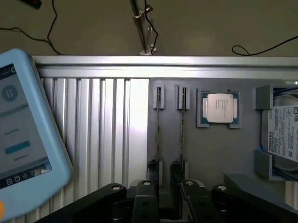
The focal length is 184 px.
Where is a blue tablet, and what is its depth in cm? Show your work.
Pixel: (18, 139)
Endpoints: (36, 68), (36, 208)
Apparent span = 208 - 68 = 140 px
Physical span ≈ 20.2 cm
Distance from the camera = focal length · physical span / apparent span = 184 · 20.2 / 140 = 26.5 cm
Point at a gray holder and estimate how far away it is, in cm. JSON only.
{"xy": [209, 153], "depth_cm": 27.3}
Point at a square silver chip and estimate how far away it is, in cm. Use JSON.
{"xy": [220, 107], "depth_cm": 26.1}
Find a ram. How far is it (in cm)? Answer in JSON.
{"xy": [158, 125], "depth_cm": 27.8}
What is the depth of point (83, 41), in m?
1.144
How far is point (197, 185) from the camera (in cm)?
10.4
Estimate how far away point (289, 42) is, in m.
1.102
